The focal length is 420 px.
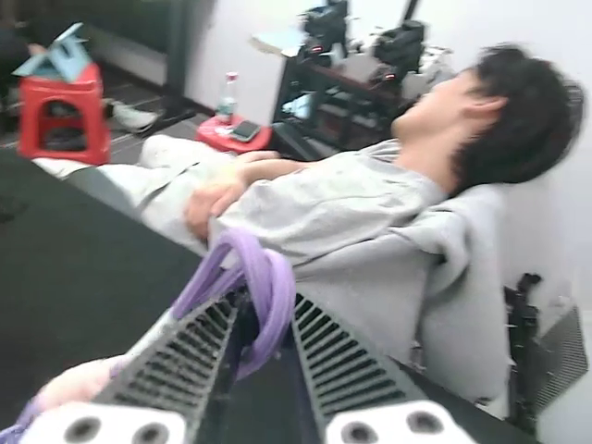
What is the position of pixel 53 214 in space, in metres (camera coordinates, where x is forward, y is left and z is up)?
(0.589, 0.333, 0.003)

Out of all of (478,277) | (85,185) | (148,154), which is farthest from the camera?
(148,154)

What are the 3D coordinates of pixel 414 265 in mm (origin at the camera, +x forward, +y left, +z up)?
(520, -154, -60)

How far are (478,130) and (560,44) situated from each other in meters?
1.239

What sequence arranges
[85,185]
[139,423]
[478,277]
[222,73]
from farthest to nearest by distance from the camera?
1. [222,73]
2. [85,185]
3. [478,277]
4. [139,423]

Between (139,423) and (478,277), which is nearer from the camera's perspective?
(139,423)

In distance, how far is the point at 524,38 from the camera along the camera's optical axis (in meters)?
1.547

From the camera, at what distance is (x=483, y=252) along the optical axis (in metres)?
0.495

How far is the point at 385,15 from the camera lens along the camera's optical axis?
1.698 meters

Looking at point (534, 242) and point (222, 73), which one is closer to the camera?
point (534, 242)

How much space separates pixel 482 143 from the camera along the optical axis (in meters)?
0.594

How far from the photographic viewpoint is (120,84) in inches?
95.83

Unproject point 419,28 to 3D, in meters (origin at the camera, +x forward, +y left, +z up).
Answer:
(1.009, -0.308, 0.452)

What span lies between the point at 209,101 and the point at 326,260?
1.975 meters

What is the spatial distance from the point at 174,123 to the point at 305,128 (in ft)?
4.137

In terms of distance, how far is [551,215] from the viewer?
148.3cm

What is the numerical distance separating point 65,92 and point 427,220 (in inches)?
58.59

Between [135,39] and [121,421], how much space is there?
2506 mm

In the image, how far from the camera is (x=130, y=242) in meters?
0.575

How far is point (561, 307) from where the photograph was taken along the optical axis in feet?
4.242

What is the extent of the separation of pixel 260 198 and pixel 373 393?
1.712ft

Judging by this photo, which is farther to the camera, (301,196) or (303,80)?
(303,80)

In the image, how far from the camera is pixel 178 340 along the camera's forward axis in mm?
100
